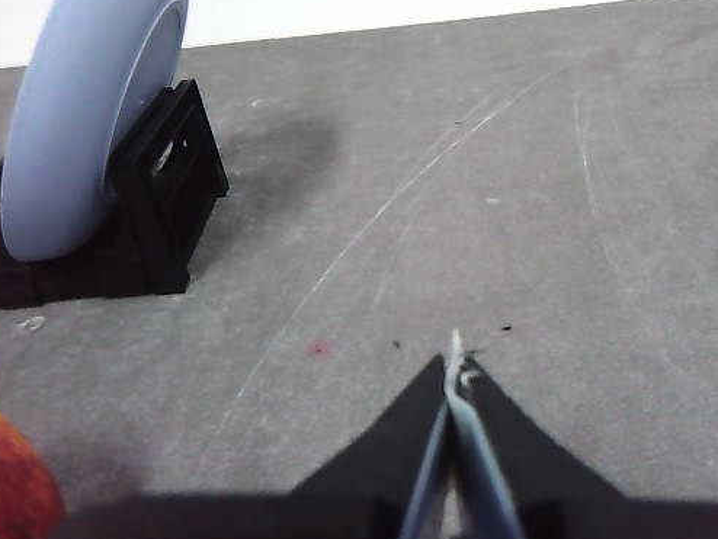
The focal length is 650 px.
axial distance tip to the apple @ column 22, row 507: 4.1 cm
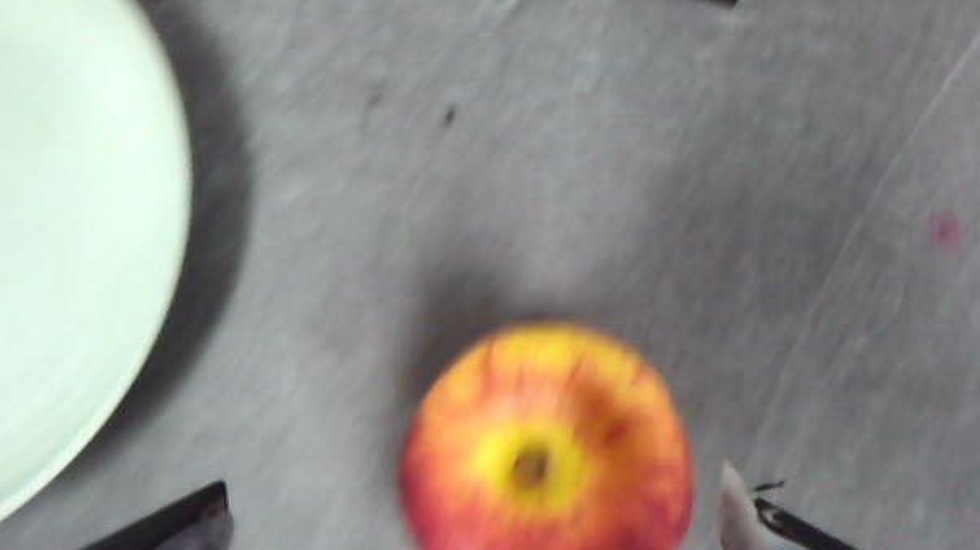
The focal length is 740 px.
axial distance tip to the plate @ column 67, row 125: 13.0 cm
